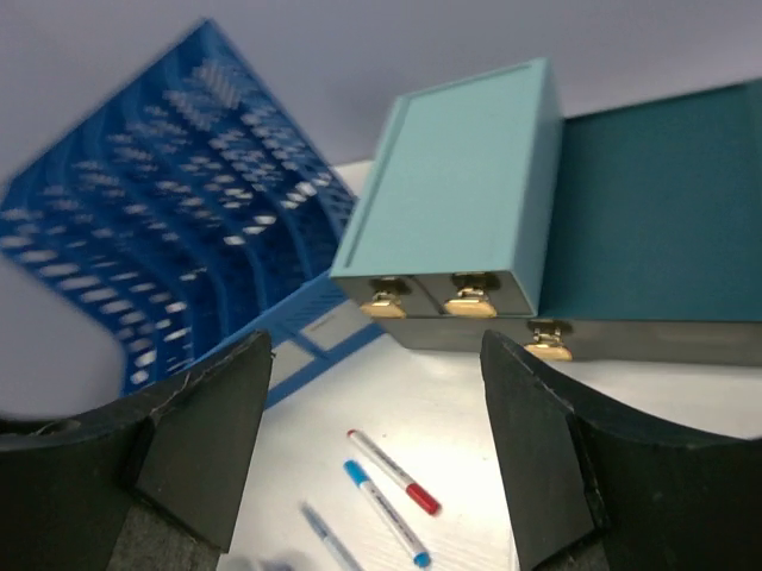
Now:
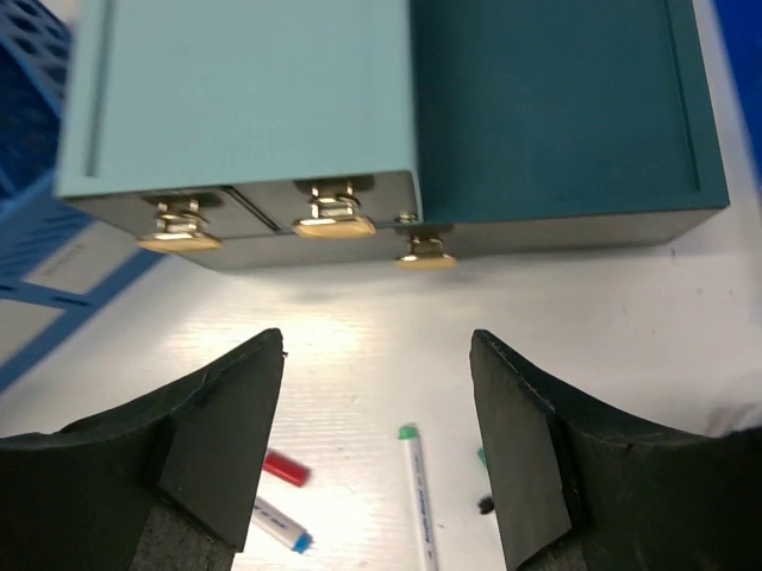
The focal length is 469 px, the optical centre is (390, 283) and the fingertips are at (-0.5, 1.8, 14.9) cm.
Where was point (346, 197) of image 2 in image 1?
[479, 289]
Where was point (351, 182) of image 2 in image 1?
[485, 281]
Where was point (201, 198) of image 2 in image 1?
[400, 285]
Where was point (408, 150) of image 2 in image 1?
[512, 256]
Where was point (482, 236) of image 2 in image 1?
[597, 339]
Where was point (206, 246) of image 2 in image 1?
[396, 315]
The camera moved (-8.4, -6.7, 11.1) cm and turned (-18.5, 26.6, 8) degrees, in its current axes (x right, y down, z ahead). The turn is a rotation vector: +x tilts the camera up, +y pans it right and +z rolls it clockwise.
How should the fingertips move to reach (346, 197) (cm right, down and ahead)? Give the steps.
Match in image 1: (479, 289)
Lens distortion: small
Without the rotation = (479, 289) rotated by (18.5, -26.6, -8) degrees = (243, 131)
Parallax in x = 243 − 346 = -103 px
Pixels from centre = 243 − 390 = -147 px
Depth = (focal length × move right − pixels from centre × move ahead) ÷ parallax = (469 × (-8.4) − (-147) × 11.1) ÷ (-103) = (-3939.6 − (-1631.7)) ÷ (-103) = -2307.9 ÷ (-103) = 22.4 cm
Right of the camera = (x − centre x) × depth ÷ focal length = (346 − 390) × 22.4 ÷ 469 = -2.1 cm
Down from the camera = (y − centre y) × depth ÷ focal length = (197 − 283) × 22.4 ÷ 469 = -4.1 cm
Offset = (right, down, depth) − fingertips = (-2.1, -4.1, 22.4) − (-0.5, 1.8, 14.9) = (-1.6, -5.9, 7.5) cm
Would the fingertips close on that exact spot? no
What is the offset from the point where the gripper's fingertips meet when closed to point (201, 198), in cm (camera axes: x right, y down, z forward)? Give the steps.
Match in image 1: (400, 285)
Lens distortion: small
Without the rotation = (400, 285) rotated by (18.5, -26.6, -8) degrees = (148, 133)
Parallax in y = 133 − 198 = -65 px
Pixels from centre = 133 − 283 = -150 px
Depth = (focal length × move down − pixels from centre × move ahead) ÷ parallax = (469 × (-6.7) − (-150) × 11.1) ÷ (-65) = (-3142.3 − (-1665)) ÷ (-65) = -1477.3 ÷ (-65) = 22.7 cm
Right of the camera = (x − centre x) × depth ÷ focal length = (201 − 390) × 22.7 ÷ 469 = -9.1 cm
Down from the camera = (y − centre y) × depth ÷ focal length = (198 − 283) × 22.7 ÷ 469 = -4.1 cm
Offset = (right, down, depth) − fingertips = (-9.1, -4.1, 22.7) − (-0.5, 1.8, 14.9) = (-8.6, -5.9, 7.8) cm
Would the fingertips close on that exact spot? no
